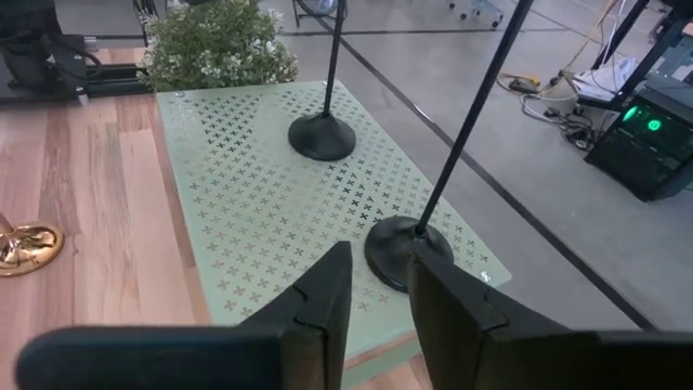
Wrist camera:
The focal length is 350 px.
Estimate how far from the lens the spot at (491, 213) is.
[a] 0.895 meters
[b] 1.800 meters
[b]
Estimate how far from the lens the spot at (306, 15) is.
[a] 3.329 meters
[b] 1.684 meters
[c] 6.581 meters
[a]
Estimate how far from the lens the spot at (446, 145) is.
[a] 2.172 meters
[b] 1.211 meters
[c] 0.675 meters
[a]
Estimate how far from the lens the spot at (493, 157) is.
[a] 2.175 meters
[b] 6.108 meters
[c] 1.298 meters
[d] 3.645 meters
[a]
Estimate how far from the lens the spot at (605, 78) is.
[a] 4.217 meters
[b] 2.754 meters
[b]
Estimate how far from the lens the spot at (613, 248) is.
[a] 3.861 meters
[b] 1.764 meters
[b]
